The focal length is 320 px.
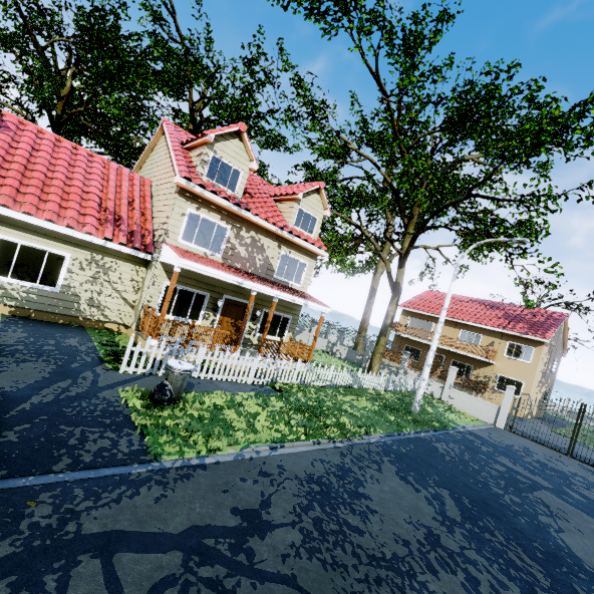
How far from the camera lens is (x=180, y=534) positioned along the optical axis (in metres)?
4.11

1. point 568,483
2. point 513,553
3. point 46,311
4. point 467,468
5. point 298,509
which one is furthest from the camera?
point 568,483

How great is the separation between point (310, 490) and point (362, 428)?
4664mm

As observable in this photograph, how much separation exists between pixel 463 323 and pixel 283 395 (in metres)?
26.4

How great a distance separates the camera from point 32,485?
164 inches

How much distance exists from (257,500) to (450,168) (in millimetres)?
23131

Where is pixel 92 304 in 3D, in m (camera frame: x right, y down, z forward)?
(-7.52, 0.28, 11.68)

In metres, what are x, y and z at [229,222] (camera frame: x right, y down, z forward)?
(-2.92, -3.20, 13.72)

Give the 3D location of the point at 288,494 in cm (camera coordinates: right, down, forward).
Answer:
(-16, 354, 574)

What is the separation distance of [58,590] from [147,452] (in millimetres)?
2652

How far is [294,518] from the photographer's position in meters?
5.13

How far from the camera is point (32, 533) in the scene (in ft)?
11.5

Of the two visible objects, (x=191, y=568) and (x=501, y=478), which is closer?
(x=191, y=568)

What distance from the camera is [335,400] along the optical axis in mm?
12555

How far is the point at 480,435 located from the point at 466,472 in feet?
21.7

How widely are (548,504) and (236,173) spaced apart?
50.6 ft

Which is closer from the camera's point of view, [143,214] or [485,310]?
[143,214]

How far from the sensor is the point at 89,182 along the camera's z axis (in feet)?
40.1

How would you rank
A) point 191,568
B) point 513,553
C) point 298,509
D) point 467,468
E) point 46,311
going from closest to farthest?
point 191,568, point 298,509, point 513,553, point 467,468, point 46,311

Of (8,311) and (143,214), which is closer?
(8,311)

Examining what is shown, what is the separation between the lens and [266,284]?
13.5m

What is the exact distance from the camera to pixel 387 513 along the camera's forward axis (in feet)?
20.1

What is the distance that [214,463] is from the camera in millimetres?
6032
